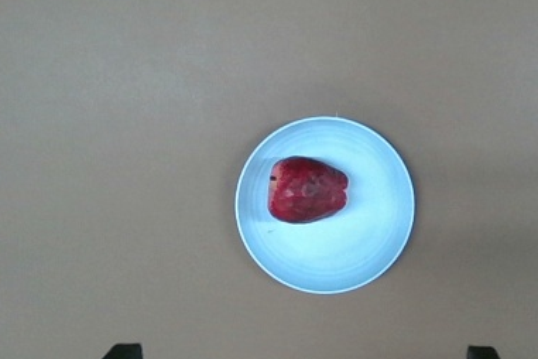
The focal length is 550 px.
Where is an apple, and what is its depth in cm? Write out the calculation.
Position in the image: (308, 188)
Opposite edges: (269, 190), (346, 190)
Apparent size = 346 - 269 = 77 px
Physical size ~ 8.2 cm
Distance = focal length * physical size / apparent size = 550 * 8.2 / 77 = 58.6 cm
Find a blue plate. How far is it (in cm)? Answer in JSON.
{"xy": [356, 252], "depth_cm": 62.6}
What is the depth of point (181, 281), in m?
0.638
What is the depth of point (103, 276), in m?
0.636
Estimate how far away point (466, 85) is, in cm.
61.9
